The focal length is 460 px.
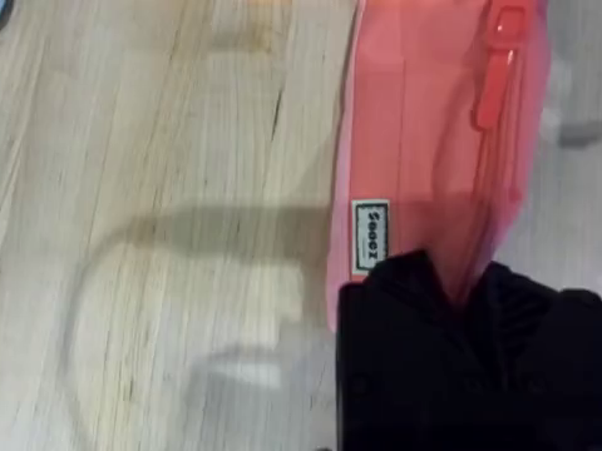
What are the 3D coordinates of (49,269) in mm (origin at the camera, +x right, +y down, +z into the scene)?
(-138, 25, 261)

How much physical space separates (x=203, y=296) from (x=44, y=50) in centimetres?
17.0

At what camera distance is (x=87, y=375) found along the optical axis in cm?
25.5

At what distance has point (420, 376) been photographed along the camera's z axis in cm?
12.3

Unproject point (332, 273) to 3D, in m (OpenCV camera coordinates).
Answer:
(0.017, 0.025, 0.232)

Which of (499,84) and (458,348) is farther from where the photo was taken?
(499,84)

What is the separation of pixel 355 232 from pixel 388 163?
0.038 meters

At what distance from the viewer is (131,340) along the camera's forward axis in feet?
0.844

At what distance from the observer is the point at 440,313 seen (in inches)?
6.06

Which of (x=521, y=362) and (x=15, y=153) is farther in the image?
(x=15, y=153)

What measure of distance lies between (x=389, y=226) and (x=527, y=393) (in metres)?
0.122

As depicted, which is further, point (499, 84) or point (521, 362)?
point (499, 84)

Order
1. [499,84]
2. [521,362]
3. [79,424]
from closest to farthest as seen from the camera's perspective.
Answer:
1. [521,362]
2. [499,84]
3. [79,424]

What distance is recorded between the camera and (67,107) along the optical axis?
0.889 ft

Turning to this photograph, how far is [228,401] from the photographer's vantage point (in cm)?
25.4

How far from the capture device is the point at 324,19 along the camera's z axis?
277 mm

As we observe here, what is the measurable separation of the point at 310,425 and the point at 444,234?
0.452ft

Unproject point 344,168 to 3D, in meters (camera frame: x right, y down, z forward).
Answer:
(0.023, -0.030, 0.238)

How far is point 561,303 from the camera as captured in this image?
0.499 ft

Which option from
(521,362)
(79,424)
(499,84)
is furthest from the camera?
(79,424)

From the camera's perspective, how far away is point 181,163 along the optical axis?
26.8cm

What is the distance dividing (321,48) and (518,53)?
0.122 meters
